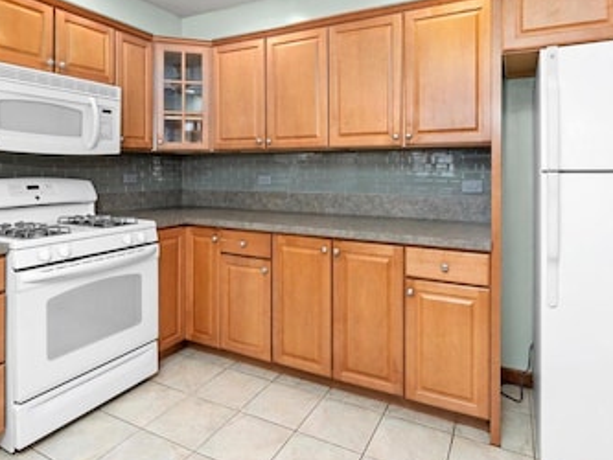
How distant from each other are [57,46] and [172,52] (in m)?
0.82

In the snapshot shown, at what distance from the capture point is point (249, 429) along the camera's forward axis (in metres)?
2.22

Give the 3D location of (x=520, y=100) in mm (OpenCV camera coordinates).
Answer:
(1170, -726, 2391)

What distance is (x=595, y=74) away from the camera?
1.59 meters

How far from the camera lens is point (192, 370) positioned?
2.79 metres

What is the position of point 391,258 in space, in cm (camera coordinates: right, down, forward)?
(42, 12, 225)

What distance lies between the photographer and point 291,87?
2737 mm

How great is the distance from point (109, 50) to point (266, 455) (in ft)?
7.77

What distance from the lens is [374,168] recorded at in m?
2.86

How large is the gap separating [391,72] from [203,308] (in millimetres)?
1832

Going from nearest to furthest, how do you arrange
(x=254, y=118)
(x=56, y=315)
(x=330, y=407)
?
(x=56, y=315) < (x=330, y=407) < (x=254, y=118)

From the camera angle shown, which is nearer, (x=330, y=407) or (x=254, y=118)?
(x=330, y=407)

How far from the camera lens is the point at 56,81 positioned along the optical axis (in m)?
2.25

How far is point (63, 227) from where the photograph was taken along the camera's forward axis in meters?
2.35

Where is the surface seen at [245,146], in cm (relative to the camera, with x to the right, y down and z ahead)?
(-41, -58, 296)

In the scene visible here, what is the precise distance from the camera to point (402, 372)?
7.60 feet

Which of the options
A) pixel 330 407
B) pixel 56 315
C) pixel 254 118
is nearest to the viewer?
pixel 56 315

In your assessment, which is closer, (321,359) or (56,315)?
(56,315)

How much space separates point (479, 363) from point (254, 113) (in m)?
1.94

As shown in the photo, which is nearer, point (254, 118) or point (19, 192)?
point (19, 192)

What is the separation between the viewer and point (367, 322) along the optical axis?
93.4 inches

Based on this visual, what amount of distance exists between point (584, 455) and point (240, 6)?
3.26 m

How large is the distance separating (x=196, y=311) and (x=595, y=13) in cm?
260
